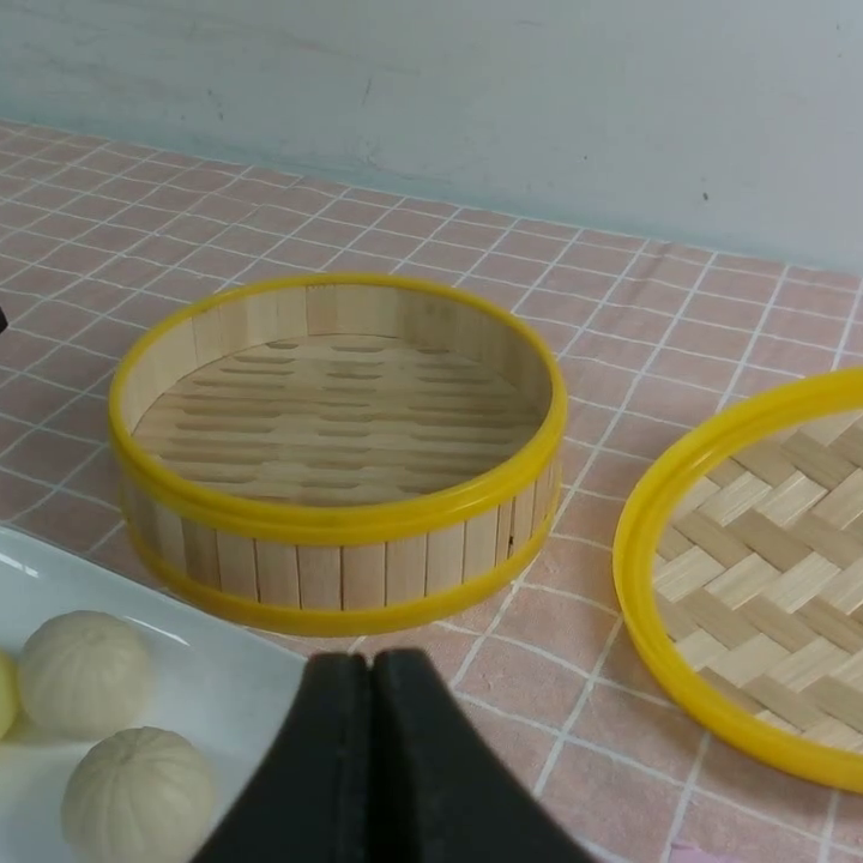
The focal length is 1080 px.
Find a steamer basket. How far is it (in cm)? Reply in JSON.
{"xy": [339, 399], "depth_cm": 58.9}
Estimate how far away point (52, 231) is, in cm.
84.0
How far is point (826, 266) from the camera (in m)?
0.752
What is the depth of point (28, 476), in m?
0.581
